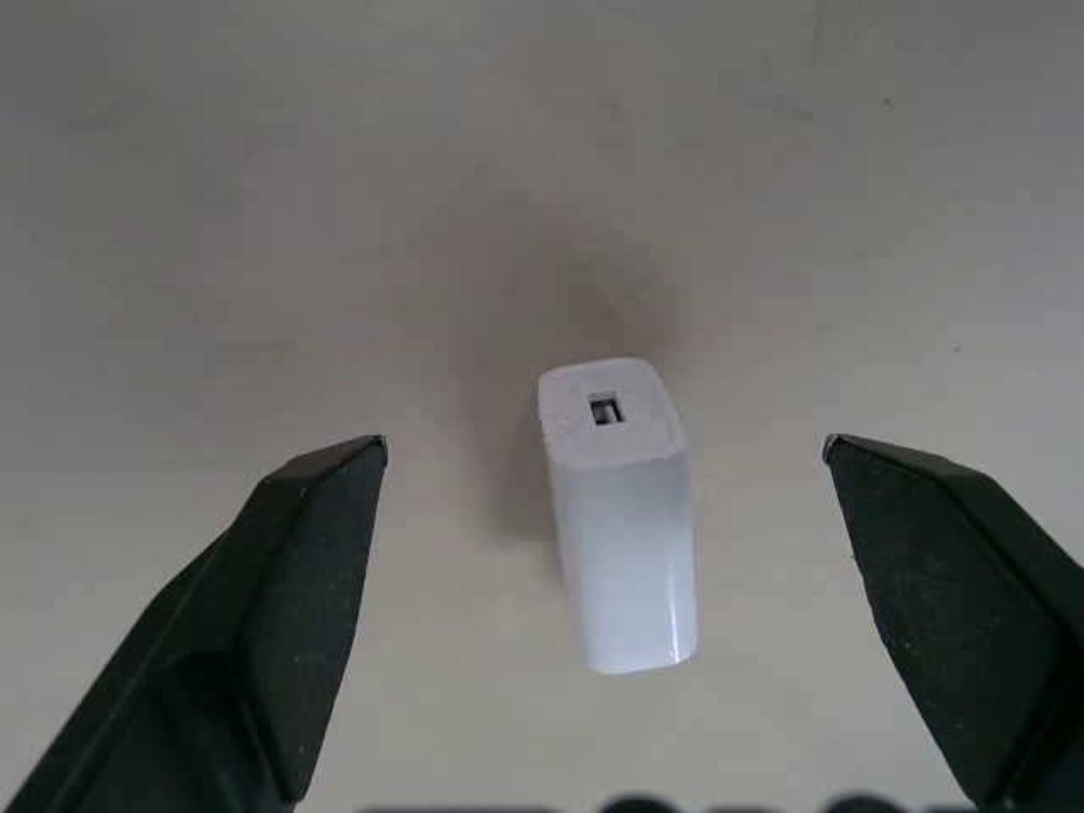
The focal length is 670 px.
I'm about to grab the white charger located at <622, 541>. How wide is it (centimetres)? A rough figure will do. It's about 2 cm across.
